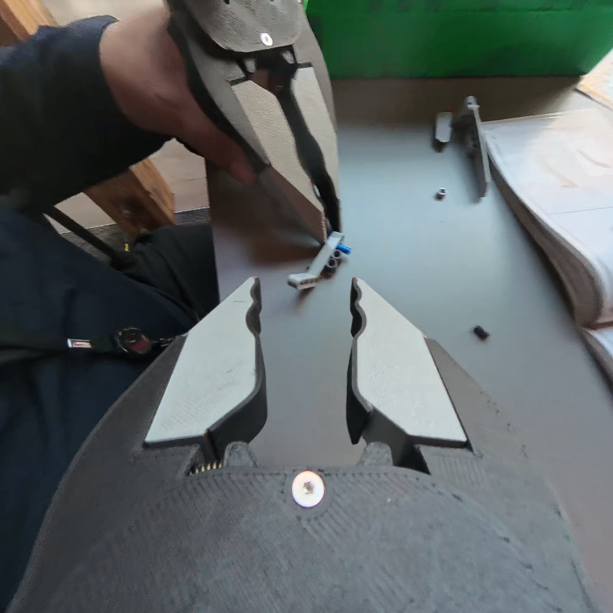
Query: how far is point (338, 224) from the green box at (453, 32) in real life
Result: 205 mm
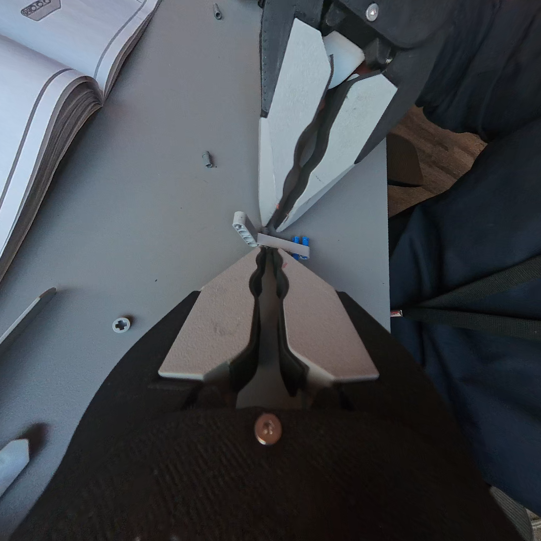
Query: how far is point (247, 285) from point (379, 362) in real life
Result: 57 mm
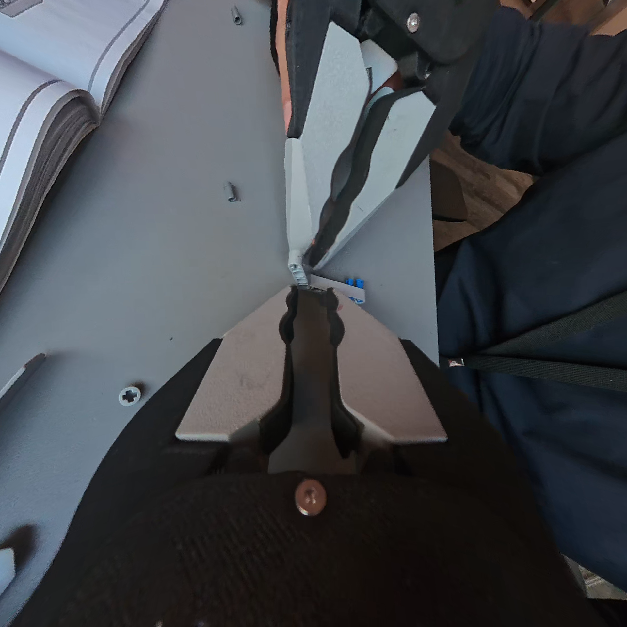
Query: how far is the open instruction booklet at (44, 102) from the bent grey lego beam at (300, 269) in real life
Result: 117 mm
